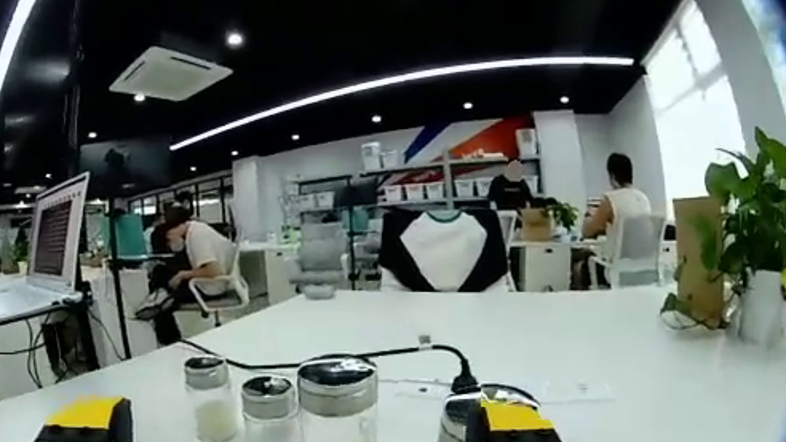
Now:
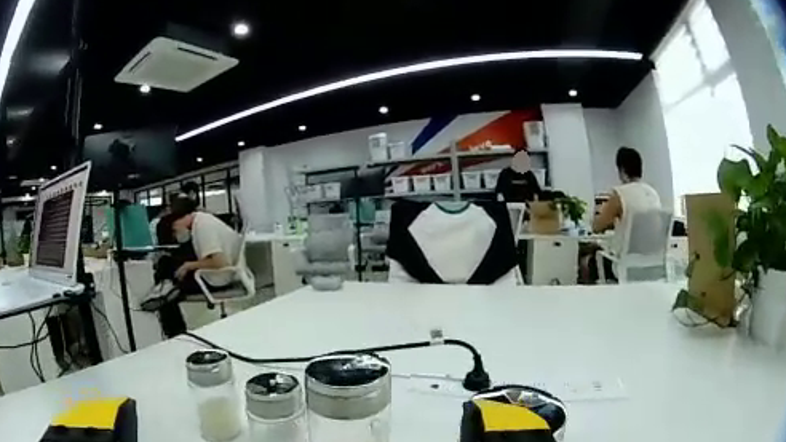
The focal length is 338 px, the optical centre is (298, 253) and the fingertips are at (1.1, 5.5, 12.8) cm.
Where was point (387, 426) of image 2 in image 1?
[374, 426]
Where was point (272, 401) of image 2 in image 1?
[266, 402]
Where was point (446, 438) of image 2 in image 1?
[430, 437]
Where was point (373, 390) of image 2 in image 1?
[359, 389]
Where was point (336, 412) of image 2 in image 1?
[325, 409]
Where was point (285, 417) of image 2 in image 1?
[279, 417]
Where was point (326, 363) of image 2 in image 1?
[317, 365]
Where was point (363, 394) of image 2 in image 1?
[350, 393]
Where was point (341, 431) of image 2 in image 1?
[330, 430]
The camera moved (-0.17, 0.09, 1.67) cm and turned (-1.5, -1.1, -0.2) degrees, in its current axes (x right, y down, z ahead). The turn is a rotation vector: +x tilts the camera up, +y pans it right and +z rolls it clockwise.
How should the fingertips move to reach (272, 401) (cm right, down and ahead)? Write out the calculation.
Match in image 1: (266, 402)
Lens distortion: too large to triangulate
Depth: about 22.7 cm
Right of the camera: about -1.9 cm
Down from the camera: about 10.7 cm
From the fingertips = (right, down, depth) - fingertips = (-1.9, 10.7, 22.7) - (1.1, 5.5, 12.8) = (-3.0, 5.2, 9.9) cm
Between the fingers? no
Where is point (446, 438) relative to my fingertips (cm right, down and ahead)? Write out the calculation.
Match in image 1: (430, 437)
Lens distortion: large, but it mostly cancels out here
With the camera's turn undone = (430, 437) rotated by (1.5, 1.1, 0.2) degrees = (435, 428)
Disparity in x = 435 - 446 = -11 px
Pixels from centre = 435 - 298 = 137 px
Depth = (focal length * move right - pixels from centre * move ahead) / disparity = (338 * (-0.17) - 137 * 1.67) / (-11) = (-57.46 - 228.79) / (-11) = -286.25 / (-11) = 26.0 cm
Right of the camera: about 13.8 cm
Down from the camera: about 17.3 cm
From the fingertips = (right, down, depth) - fingertips = (13.8, 17.3, 26.0) - (1.1, 5.5, 12.8) = (12.7, 11.8, 13.2) cm
Between the fingers? no
